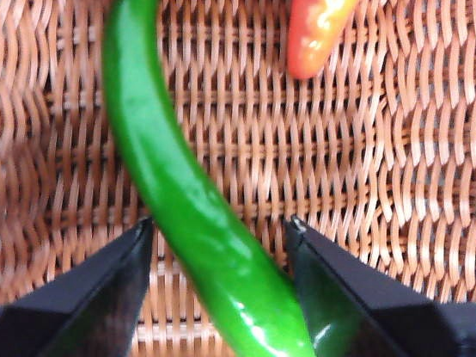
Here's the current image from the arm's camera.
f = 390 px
How much lateral travel brings the tool tip in line with the pepper near (172, 176)? Use cm. Answer: 1.5 to the left
Looking at the wrist feed, should the fingers be moved up or down to point at the pepper near (172, 176)? Answer: up
